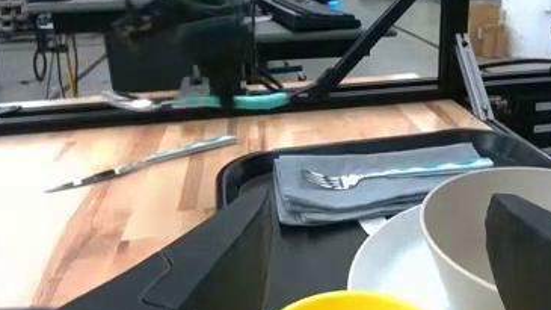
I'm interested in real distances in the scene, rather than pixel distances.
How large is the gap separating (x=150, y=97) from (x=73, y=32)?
43.8 cm

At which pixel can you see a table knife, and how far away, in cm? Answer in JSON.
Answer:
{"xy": [180, 153], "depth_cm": 64.7}

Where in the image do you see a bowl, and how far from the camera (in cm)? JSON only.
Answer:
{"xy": [464, 244], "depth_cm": 36.7}

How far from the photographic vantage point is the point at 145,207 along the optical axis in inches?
20.74

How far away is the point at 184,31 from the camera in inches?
16.69

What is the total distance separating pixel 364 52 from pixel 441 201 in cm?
46.1

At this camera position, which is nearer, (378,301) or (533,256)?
(533,256)

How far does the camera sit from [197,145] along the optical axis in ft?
2.17

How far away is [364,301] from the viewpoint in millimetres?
238

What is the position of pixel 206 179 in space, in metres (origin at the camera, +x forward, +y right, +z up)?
(0.579, -0.078, -0.027)

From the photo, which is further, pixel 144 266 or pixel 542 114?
pixel 542 114

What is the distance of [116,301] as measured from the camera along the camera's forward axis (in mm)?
63

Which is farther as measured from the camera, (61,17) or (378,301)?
(61,17)

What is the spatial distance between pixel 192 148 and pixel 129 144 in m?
0.10

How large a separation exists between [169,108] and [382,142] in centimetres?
35.1

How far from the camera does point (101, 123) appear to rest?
782mm

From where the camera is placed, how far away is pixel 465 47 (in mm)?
757

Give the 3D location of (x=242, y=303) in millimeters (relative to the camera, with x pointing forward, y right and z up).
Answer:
(85, -5, -25)

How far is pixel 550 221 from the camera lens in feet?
0.27
